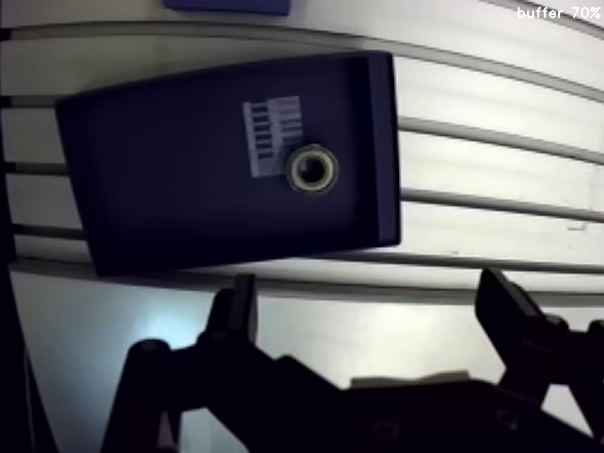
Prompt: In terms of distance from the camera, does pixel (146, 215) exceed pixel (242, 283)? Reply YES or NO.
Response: YES.

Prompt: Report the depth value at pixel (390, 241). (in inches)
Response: 11.9

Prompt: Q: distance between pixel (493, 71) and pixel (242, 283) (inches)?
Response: 9.8

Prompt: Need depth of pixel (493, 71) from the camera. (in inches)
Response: 11.7

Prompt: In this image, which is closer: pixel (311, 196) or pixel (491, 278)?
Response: pixel (491, 278)

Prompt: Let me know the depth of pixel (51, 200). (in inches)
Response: 12.1

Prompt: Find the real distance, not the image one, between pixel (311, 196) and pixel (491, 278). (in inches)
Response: 6.7

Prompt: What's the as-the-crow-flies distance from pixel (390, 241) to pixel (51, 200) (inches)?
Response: 9.6

